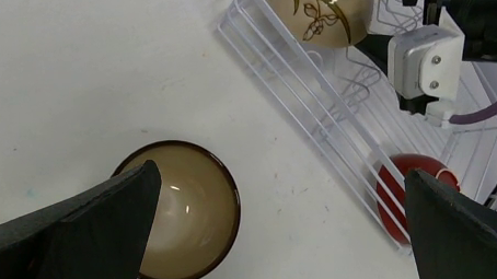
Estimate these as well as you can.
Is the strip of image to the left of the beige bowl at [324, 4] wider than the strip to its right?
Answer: yes
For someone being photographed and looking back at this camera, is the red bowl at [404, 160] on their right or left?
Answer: left
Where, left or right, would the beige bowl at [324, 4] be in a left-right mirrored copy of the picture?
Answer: left
